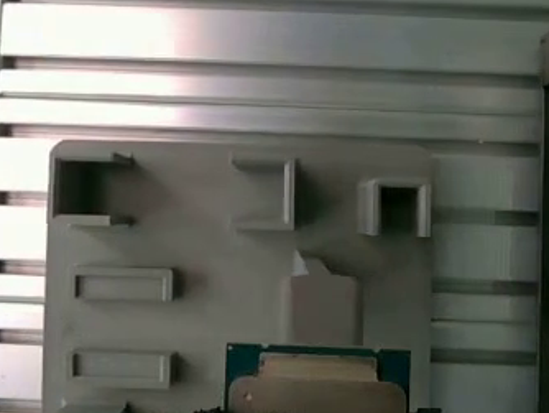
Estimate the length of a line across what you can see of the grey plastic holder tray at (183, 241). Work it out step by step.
Real size ≈ 21.6 cm
Edge pixels: (46, 318), (429, 318)
Apparent size = 429 − 46 = 383 px
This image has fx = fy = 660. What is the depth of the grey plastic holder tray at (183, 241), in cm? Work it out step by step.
Depth = focal length × real size / apparent size = 660 × 21.6 / 383 = 37.2 cm
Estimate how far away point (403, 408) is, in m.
0.15
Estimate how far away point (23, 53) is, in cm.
38.3
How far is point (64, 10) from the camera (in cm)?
38.4
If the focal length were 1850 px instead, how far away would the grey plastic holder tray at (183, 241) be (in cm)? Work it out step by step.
Depth = focal length × real size / apparent size = 1850 × 21.6 / 383 = 104.3 cm
